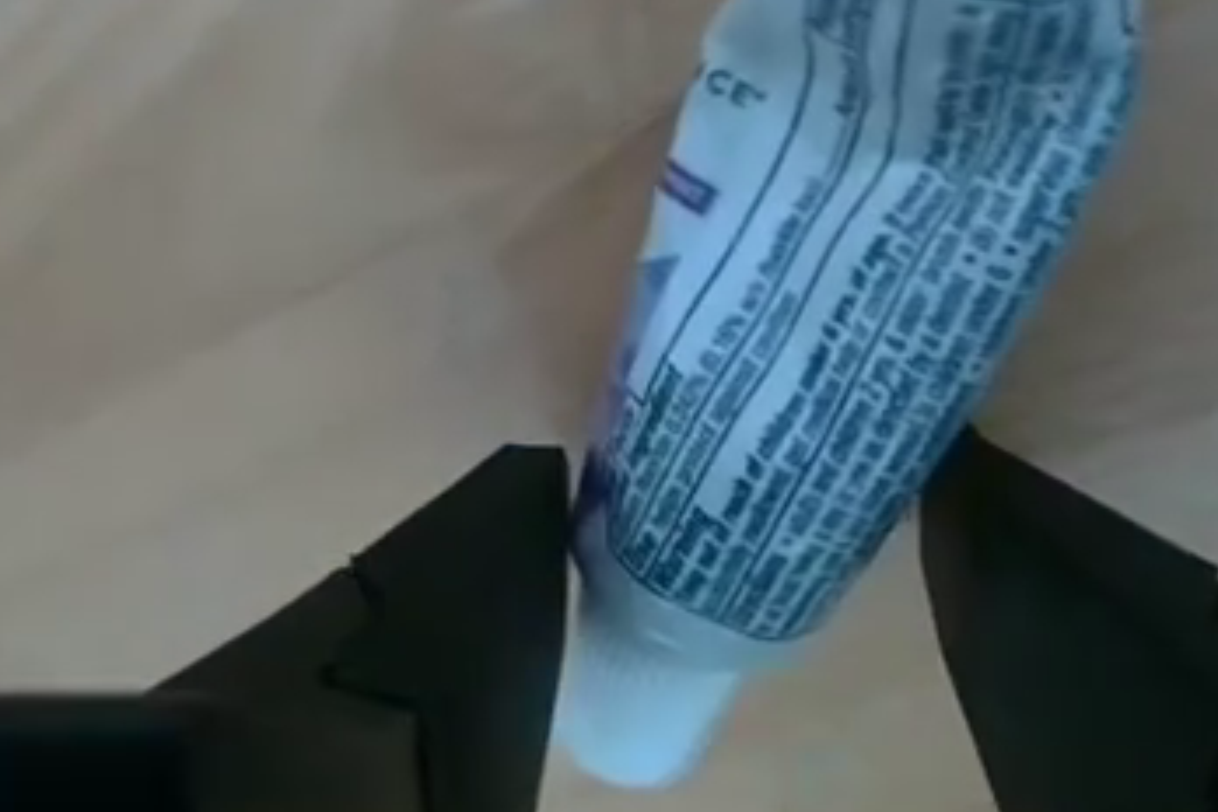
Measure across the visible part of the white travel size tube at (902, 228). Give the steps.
Physical size: about 2.8 cm
Opposite edges: (680, 114), (1035, 296)
Apparent size = sqrt((1035 - 680)^2 + (296 - 114)^2) = 399 px
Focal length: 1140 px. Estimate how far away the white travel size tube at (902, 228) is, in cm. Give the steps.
Depth = focal length * physical size / apparent size = 1140 * 2.8 / 399 = 8.0 cm
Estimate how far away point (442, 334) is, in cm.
10.7
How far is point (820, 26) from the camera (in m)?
0.073
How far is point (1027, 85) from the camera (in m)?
0.072
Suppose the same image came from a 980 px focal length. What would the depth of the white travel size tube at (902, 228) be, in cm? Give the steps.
Depth = focal length * physical size / apparent size = 980 * 2.8 / 399 = 6.9 cm
